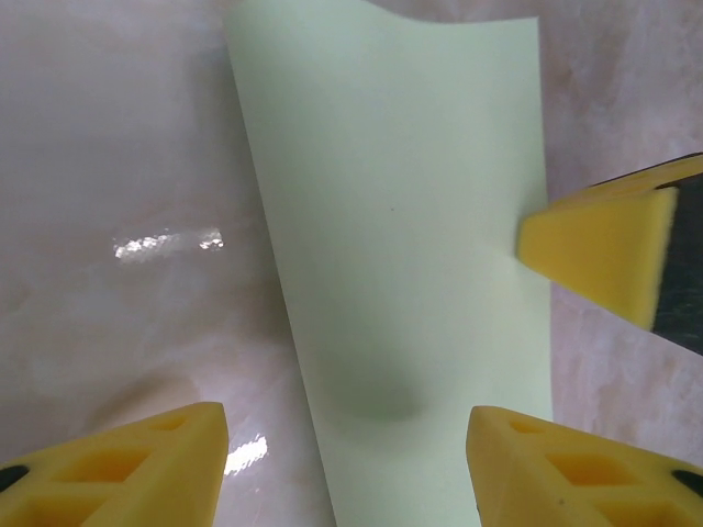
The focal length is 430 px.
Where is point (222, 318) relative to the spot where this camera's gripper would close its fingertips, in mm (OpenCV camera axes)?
(-33, -21, 19)

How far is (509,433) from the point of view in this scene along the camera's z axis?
0.249ft

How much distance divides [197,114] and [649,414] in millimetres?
321

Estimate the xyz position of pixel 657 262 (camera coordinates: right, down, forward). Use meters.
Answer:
(0.066, -0.001, 0.090)

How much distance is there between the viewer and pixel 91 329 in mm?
96

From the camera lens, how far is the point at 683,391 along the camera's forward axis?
311 millimetres

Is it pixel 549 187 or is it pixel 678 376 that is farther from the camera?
pixel 678 376

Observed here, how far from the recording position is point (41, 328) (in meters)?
0.090

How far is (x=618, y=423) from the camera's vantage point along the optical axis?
25.3 cm

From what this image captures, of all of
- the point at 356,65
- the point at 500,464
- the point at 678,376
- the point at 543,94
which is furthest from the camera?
the point at 678,376

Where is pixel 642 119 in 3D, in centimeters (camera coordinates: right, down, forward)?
(16.8, -8.4, 24.2)

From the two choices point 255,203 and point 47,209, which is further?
point 255,203

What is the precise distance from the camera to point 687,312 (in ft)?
0.297

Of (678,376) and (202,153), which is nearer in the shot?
(202,153)

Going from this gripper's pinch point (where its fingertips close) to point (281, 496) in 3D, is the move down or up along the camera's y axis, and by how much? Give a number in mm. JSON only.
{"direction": "down", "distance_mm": 34}

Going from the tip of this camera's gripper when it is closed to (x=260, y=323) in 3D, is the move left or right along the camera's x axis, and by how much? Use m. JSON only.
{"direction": "left", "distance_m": 0.024}

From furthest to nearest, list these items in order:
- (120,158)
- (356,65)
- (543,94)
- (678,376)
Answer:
(678,376) > (543,94) > (356,65) > (120,158)

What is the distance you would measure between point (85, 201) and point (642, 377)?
31.0cm

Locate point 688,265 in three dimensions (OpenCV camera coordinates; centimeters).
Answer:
(7.1, 0.0, 8.8)

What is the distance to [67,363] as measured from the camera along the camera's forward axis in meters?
0.093

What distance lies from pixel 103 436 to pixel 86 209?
48mm

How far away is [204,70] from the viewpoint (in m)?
0.105

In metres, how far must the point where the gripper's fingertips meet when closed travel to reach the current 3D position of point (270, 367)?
0.036

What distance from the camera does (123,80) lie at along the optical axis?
95 mm

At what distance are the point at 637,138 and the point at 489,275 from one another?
0.636 feet

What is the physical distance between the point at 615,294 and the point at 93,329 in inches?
4.60
